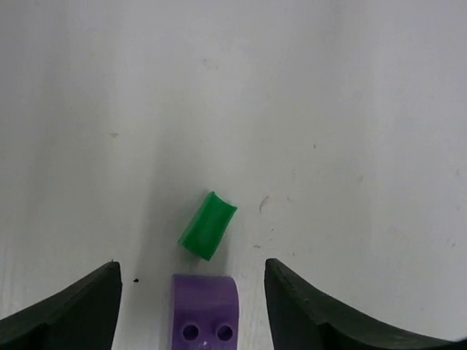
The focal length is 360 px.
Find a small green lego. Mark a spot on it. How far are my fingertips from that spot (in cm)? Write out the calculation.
Where the fingertips would meet: at (192, 268), depth ~ 14.9 cm
Small green lego: at (207, 225), depth ~ 17.6 cm
Ahead = object depth - fingertip depth = 17.6 - 14.9 = 2.7 cm
Right of the fingertips ~ 0.6 cm
Down from the fingertips ~ -1.8 cm
Distance = sqrt(ahead**2 + right**2 + down**2) = sqrt(2.7**2 + 0.6**2 + (-1.8)**2) = 3.3 cm
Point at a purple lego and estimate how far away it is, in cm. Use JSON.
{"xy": [202, 338], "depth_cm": 16.6}
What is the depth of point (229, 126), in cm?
19.3
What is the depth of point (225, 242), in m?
0.19
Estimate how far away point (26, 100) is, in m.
0.17
